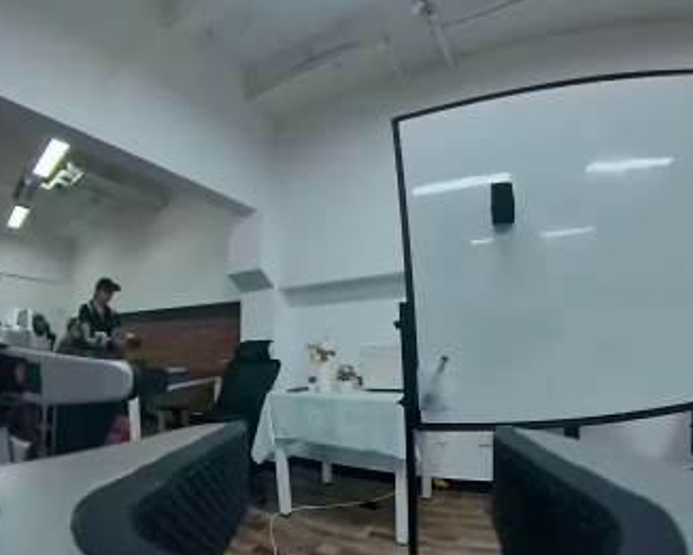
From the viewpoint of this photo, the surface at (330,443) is 159cm away.
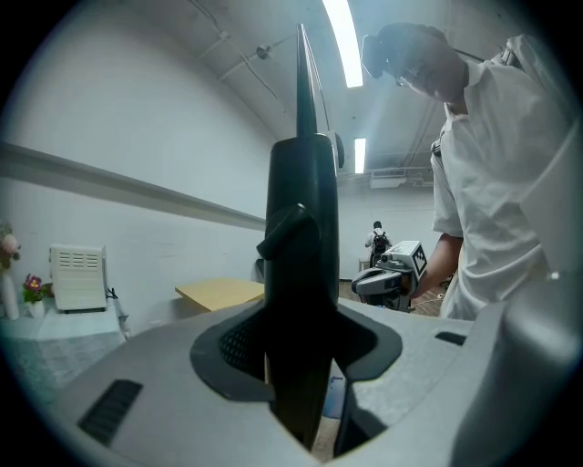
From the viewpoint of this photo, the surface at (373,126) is 214cm away.
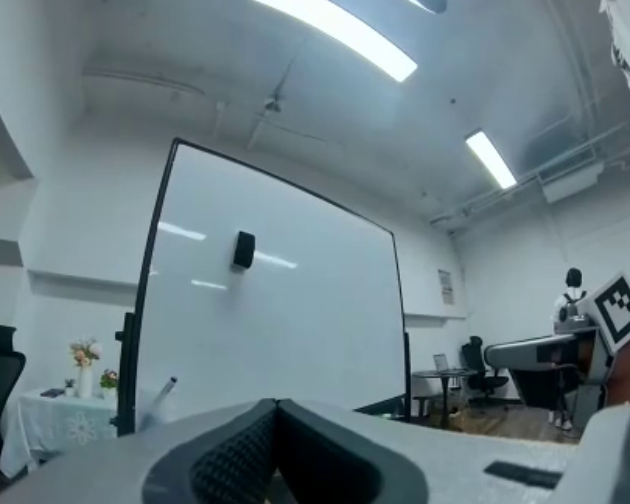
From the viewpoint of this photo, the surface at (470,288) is 405cm away.
